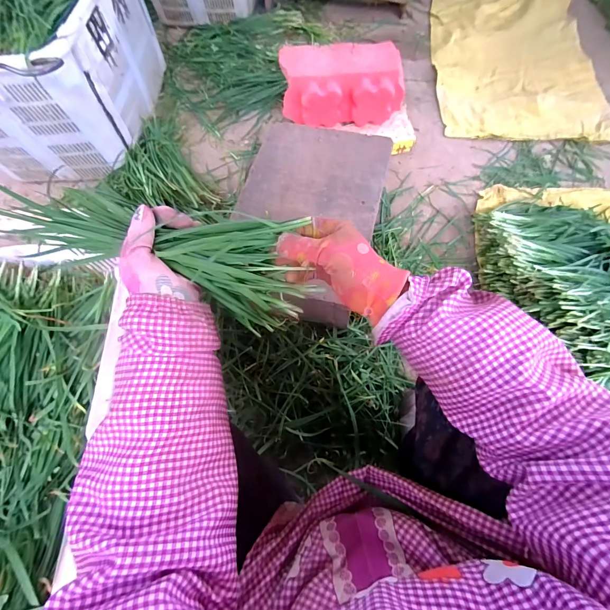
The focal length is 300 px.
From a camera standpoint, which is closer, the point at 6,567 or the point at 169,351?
the point at 169,351

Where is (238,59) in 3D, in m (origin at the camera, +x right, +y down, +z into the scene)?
(-0.248, -0.910, 1.121)

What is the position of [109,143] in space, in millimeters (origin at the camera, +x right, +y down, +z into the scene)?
(-544, -448, 840)

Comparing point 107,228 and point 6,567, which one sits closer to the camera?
point 107,228

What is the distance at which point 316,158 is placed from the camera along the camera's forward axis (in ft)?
2.208

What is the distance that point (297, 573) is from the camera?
0.938 feet

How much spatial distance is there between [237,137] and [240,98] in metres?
0.183

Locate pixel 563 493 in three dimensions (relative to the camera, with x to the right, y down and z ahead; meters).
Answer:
(0.197, 0.144, 0.231)

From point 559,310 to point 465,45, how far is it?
3.706 feet

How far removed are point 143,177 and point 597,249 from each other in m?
1.181

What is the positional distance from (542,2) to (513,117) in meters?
0.658

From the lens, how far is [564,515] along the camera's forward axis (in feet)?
0.694

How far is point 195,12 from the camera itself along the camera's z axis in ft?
3.950

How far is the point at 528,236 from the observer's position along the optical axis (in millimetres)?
713

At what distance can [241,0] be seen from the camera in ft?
3.824

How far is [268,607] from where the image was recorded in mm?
287

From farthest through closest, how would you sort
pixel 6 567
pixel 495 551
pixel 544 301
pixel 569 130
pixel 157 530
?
pixel 569 130, pixel 544 301, pixel 6 567, pixel 495 551, pixel 157 530

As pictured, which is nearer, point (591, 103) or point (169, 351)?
point (169, 351)

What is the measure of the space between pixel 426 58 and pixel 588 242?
90.4 centimetres

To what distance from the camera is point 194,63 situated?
1.138 m

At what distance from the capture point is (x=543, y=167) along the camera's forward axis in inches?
36.46

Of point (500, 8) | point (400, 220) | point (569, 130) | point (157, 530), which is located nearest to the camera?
point (157, 530)

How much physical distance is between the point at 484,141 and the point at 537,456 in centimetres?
103.5
